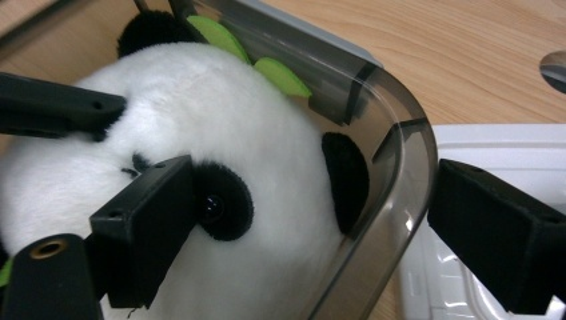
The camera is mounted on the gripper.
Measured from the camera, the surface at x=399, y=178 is 7.9 centimeters away.
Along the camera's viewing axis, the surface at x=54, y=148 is 8.9 centimeters out.
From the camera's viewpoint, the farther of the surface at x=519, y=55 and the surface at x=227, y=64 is the surface at x=519, y=55.
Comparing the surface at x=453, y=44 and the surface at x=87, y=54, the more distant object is the surface at x=453, y=44.
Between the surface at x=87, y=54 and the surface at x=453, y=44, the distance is 27.8 centimeters.
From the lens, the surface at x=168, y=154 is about 7.6 centimeters away.
